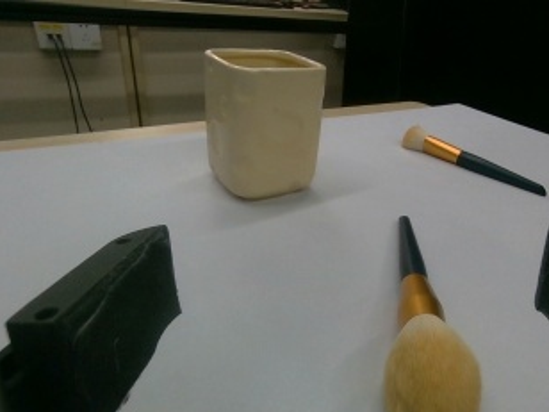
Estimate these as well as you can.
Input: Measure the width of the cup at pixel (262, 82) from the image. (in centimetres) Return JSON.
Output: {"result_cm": 9.3}
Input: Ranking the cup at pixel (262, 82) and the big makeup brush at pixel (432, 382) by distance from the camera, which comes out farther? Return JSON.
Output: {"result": "cup"}
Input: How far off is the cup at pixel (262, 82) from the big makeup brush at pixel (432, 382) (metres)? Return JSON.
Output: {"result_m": 0.220}
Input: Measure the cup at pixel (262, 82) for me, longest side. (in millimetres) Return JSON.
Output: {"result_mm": 134}
